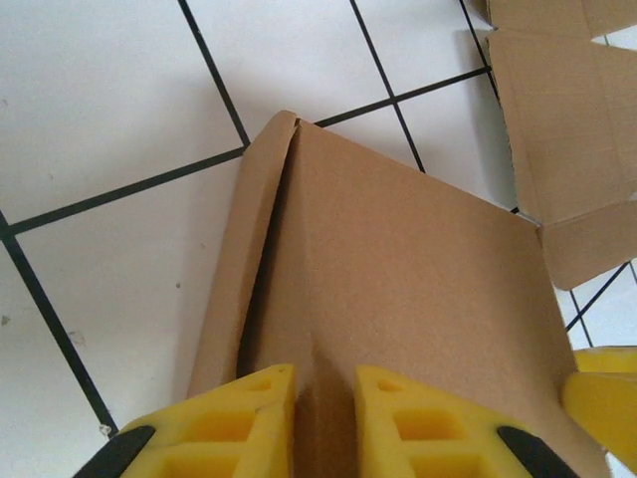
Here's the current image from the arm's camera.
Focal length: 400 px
How far are the surface at [385, 71] and the surface at [158, 370] from each other?
200mm
Checking: how far is the surface at [103, 408] from my camera right now?
145mm
How far is the surface at [118, 260] from me, looking through this camera?
153mm
What is the direct line distance between the surface at [103, 408] and the surface at [461, 204]?
164mm
Is the surface at [425, 95] nearer the camera than the surface at [92, 153], or is it the reverse?
The surface at [92, 153]
Depth check: is the surface at [461, 204] in front of the surface at [385, 71] from the camera's point of view? Write 1 for yes and 0 for no.
1
Need depth of the surface at [158, 370] from the camera.
156mm
